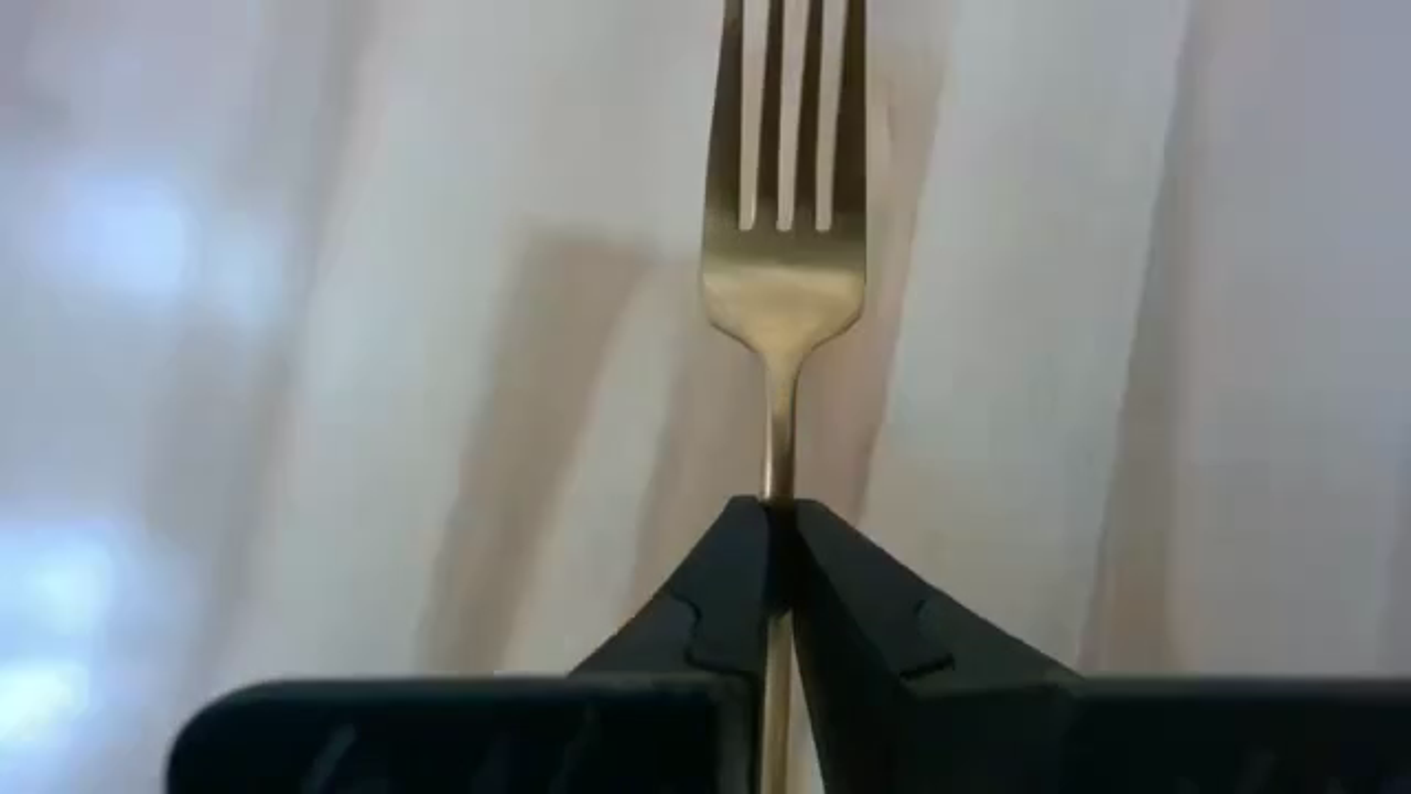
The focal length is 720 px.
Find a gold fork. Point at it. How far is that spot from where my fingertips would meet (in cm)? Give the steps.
Where the fingertips would meet: at (778, 528), depth ≈ 11.0 cm
Gold fork: at (785, 210), depth ≈ 11.1 cm
Ahead = object depth - fingertip depth = 11.1 - 11.0 = 0.1 cm
Right of the fingertips ≈ 0.1 cm
Down from the fingertips ≈ -4.9 cm
Distance = sqrt(ahead^2 + right^2 + down^2) = sqrt(0.1^2 + 0.1^2 + (-4.9)^2) = 4.9 cm
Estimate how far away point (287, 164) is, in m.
0.172
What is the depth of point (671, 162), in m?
0.154
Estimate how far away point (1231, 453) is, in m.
0.130
